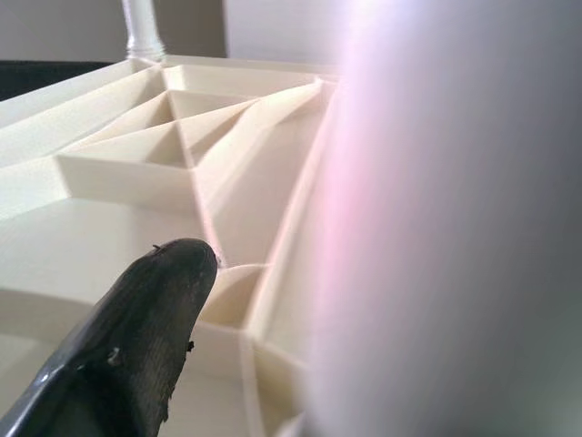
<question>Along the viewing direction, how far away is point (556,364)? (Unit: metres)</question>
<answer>0.094 metres</answer>
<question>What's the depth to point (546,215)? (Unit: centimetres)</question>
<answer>8.9 centimetres</answer>
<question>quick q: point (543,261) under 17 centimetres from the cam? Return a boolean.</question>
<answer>true</answer>
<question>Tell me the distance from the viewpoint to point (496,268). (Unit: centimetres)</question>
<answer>10.1 centimetres</answer>
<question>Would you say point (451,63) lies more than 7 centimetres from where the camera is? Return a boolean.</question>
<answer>true</answer>
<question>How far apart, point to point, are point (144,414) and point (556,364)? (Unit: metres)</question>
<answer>0.100 metres</answer>
